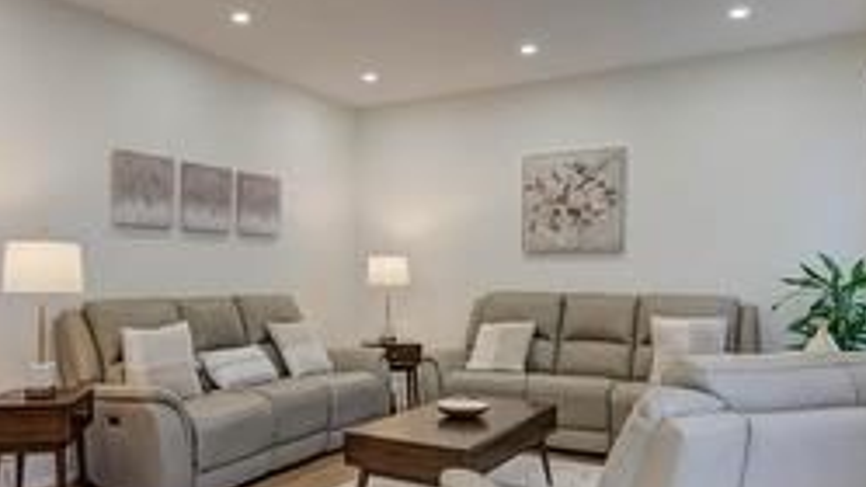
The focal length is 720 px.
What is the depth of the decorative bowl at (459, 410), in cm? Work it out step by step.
Opposite edges: (436, 406), (489, 408)
Real size ~ 25.9 cm
Size in pixels = sqrt((489 - 436)**2 + (408 - 406)**2) = 53 px
Distance from the camera = focal length * real size / size in pixels = 720 * 25.9 / 53 = 351.8 cm
